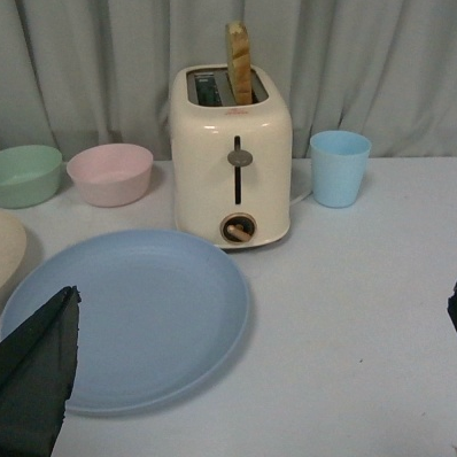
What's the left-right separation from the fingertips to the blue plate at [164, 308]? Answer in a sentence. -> Relative to the jaws, the side-to-side position of the blue plate at [164, 308] is 5.3 cm to the left.
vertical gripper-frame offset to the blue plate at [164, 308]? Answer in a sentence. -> Measured in the wrist cam image, the blue plate at [164, 308]'s vertical distance from the end effector's aim line is 25.7 cm down.
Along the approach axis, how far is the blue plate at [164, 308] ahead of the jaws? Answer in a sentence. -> In the pointing direction, the distance still to close between the jaws and the blue plate at [164, 308] is 25.2 cm.
